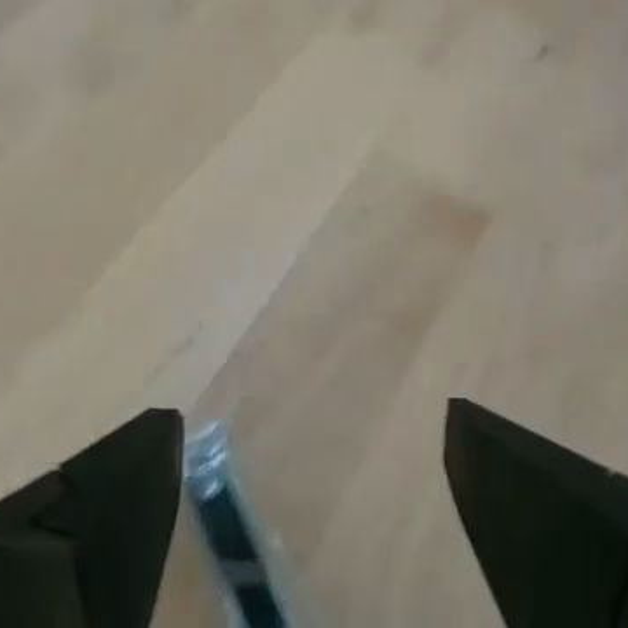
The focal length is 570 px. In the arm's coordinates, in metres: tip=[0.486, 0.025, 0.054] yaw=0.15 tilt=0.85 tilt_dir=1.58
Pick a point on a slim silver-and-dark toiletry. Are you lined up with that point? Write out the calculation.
Slim silver-and-dark toiletry: at (222, 513)
Going straight down, the gripper lands at: (263, 482)
Offset right in the picture: about -0.011 m
Offset up in the picture: about -0.008 m
Picture right, in the arm's axes = (cos(yaw), sin(yaw)) = (cos(0.15), sin(0.15)) = (0.989, 0.149)
Picture up, in the arm's axes = (-sin(yaw), cos(yaw)) = (-0.149, 0.989)
Move = offset right * picture right + offset up * picture up = -0.011 * (0.989, 0.149) + (-0.008) * (-0.149, 0.989) = (-0.010, -0.010) m
Target = tip + move = (0.486, 0.025) + (-0.010, -0.010) = (0.476, 0.015) m
Length of the move = sqrt((-0.010)^2 + (-0.010)^2) = 0.014 m
Lined up (within 0.02 m)? 0.014 < 0.02, so yes
